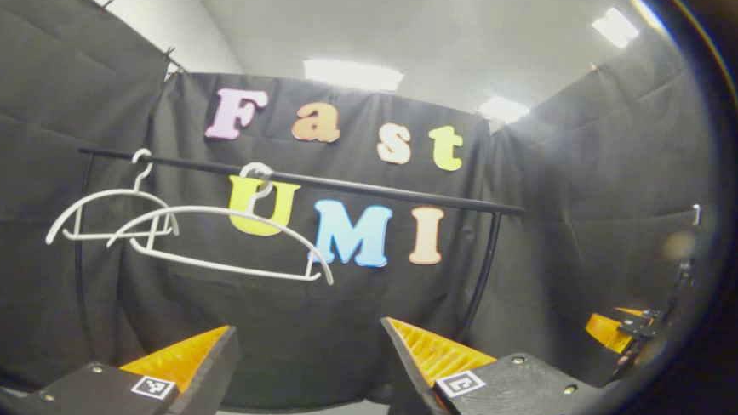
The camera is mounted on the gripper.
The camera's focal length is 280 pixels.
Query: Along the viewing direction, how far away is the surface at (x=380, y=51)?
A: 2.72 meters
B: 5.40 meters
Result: A
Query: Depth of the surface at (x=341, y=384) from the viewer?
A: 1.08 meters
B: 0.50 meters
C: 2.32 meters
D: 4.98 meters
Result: A
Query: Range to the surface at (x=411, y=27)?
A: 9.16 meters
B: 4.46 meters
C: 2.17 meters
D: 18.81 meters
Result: C
